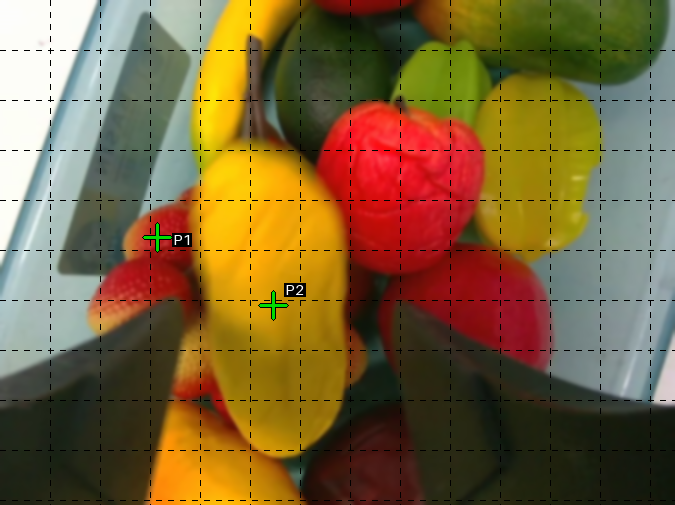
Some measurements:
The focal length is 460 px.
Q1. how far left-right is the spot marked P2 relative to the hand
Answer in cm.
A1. Left: 0.4 cm.

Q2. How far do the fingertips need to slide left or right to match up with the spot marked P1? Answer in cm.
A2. Left: 5.4 cm.

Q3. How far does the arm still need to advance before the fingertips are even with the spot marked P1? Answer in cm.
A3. 4.5 cm.

